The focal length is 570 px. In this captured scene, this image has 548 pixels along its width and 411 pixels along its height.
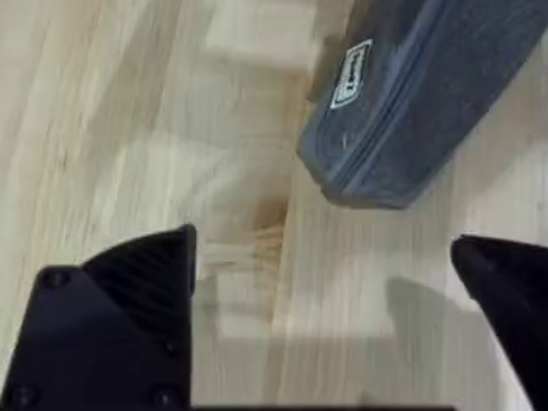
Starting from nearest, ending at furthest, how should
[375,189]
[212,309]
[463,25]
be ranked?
[463,25]
[375,189]
[212,309]

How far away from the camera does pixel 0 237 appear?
341 millimetres

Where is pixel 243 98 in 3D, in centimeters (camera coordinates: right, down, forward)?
(-2.0, -6.8, 36.3)

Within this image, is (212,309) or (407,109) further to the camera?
(212,309)

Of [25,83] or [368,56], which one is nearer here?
[368,56]

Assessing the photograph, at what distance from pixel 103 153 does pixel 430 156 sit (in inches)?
7.72

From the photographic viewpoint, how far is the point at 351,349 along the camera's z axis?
1.050ft

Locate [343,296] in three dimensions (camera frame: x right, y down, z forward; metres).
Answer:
(0.038, 0.052, 0.328)

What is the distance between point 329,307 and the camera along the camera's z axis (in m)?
0.326

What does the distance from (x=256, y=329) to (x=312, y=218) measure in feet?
0.238

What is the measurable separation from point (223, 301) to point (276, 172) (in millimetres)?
85

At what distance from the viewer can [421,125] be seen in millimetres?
297

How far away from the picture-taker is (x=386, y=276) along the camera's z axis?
0.331 metres

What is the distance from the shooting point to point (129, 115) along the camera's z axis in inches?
14.26

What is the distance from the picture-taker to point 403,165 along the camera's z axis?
305 mm

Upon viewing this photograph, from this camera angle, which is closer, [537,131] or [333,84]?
[333,84]

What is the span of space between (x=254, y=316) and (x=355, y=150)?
11.1 cm

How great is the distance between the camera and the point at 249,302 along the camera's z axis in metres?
0.328

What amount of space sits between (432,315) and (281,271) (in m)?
0.085

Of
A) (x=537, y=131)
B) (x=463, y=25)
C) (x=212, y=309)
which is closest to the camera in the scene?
(x=463, y=25)

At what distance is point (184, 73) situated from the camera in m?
0.370

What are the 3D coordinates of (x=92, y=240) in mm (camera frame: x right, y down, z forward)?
(-112, 22, 339)

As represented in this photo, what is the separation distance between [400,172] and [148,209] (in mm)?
149
